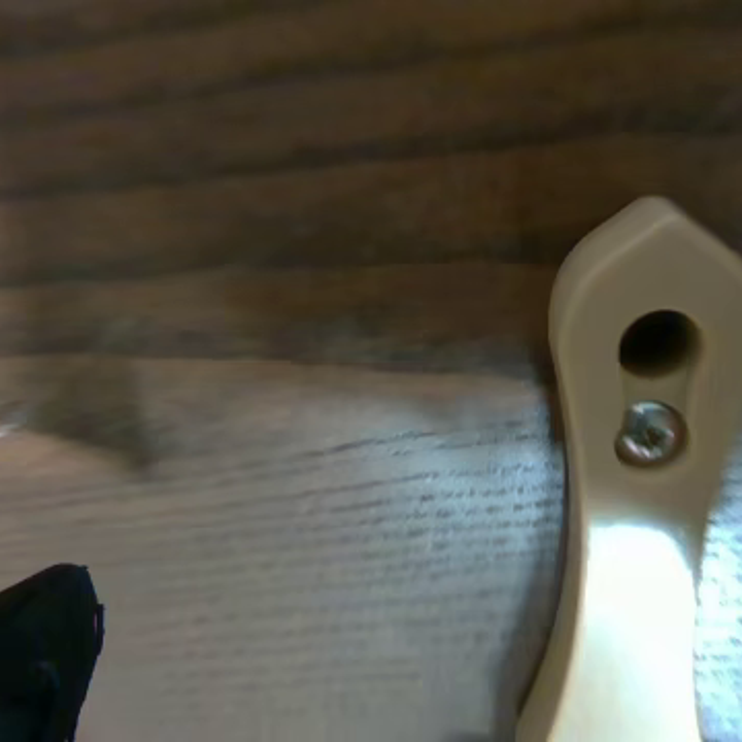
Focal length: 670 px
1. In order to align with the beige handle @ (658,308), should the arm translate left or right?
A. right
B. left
A
